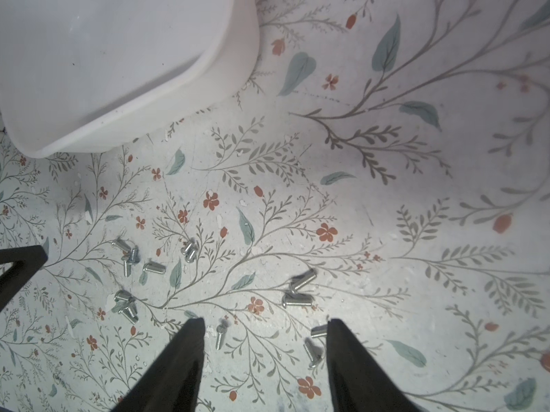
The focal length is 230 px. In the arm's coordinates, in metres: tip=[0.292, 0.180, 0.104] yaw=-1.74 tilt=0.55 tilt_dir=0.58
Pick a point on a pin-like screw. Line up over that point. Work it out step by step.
Pin-like screw: at (301, 299)
Spot straight below the gripper: (311, 261)
Gap right in the image: about -0.006 m
Gap up in the image: about -0.027 m
Image right, in the arm's axes = (cos(yaw), sin(yaw)) = (cos(-1.74), sin(-1.74)) = (-0.168, -0.986)
Image up, in the arm's axes = (-sin(yaw), cos(yaw)) = (0.986, -0.168)
Move = gap right * image right + gap up * image up = -0.006 * (-0.168, -0.986) + (-0.027) * (0.986, -0.168) = (-0.026, 0.010) m
Target = tip + move = (0.292, 0.180) + (-0.026, 0.010) = (0.266, 0.190) m
Length of the move = sqrt((-0.026)^2 + 0.010^2) = 0.028 m
Lined up before the move (within 0.02 m)? 0.028 >= 0.02, so no
